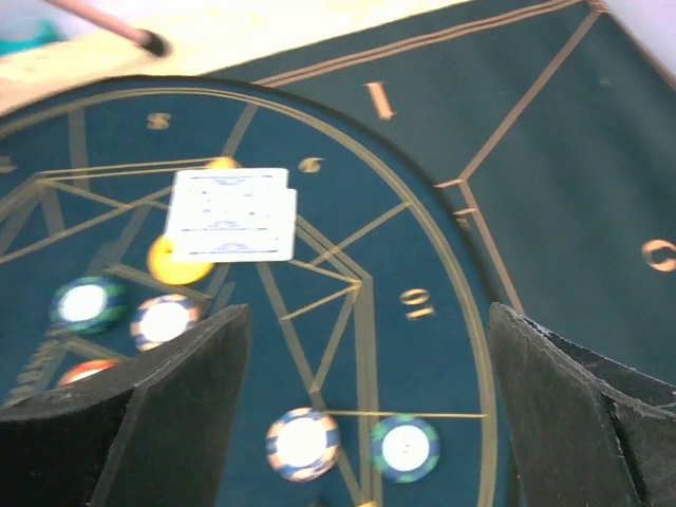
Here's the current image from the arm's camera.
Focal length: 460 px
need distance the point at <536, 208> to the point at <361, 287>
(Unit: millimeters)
152 millimeters.
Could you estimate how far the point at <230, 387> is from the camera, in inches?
5.1 inches.
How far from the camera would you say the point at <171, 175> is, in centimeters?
39.7 centimeters.
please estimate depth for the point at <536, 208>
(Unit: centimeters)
35.2 centimeters.
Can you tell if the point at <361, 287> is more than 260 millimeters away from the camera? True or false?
True.
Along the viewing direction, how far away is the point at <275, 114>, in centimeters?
41.0 centimeters.
